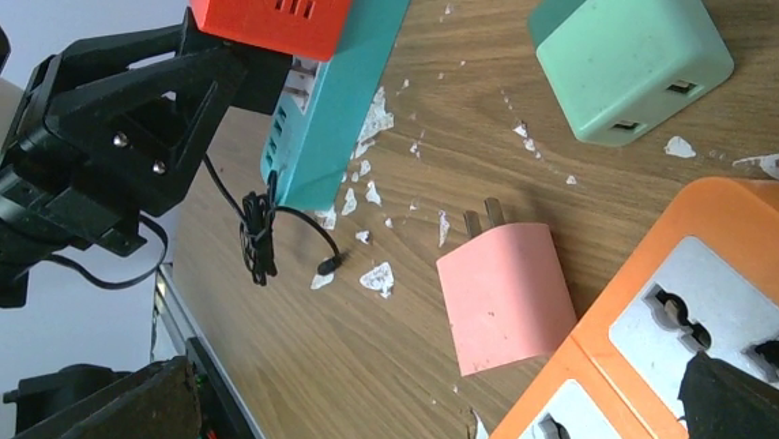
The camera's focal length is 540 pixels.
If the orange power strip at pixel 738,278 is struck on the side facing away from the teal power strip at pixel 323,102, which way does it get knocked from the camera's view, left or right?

left

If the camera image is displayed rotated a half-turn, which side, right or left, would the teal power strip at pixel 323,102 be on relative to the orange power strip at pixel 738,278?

right

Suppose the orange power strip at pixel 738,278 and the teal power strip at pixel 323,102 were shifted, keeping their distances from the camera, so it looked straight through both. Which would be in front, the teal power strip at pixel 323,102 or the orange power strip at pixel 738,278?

the orange power strip

